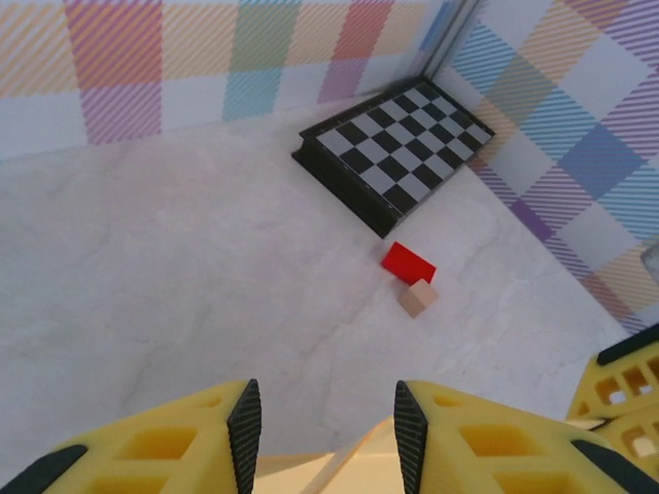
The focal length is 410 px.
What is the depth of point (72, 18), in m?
0.36
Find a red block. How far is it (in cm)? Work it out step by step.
Pixel: (402, 261)
Edges: (388, 253), (431, 281)
Size in the image = √((431 - 388)² + (281 - 253)²) = 51 px
Actual size ≈ 6.4 cm
Depth = focal length · actual size / size in the image = 410 · 6.4 / 51 = 51.5 cm
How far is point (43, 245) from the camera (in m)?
0.39
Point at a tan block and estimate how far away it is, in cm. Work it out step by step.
Pixel: (419, 295)
Edges: (405, 308), (430, 287)
Size in the image = √((430 - 405)² + (308 - 287)²) = 33 px
Actual size ≈ 3.9 cm
Depth = focal length · actual size / size in the image = 410 · 3.9 / 33 = 48.5 cm
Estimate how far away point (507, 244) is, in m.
0.63
